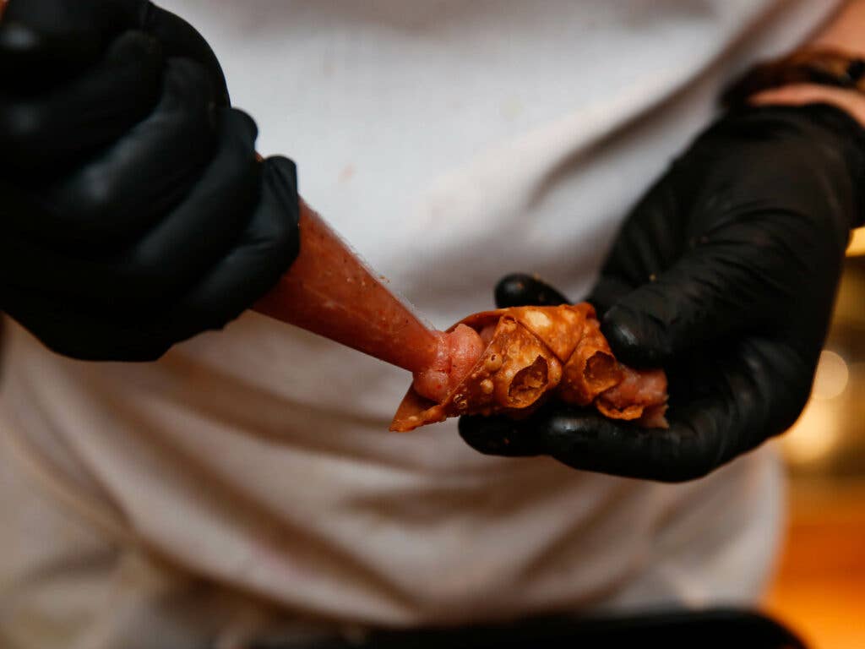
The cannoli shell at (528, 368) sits 0.451 m from the camera.
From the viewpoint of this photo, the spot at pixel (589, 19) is 0.528 m away.
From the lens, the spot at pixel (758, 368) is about 0.484 m away.
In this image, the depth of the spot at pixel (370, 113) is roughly 0.513 m.
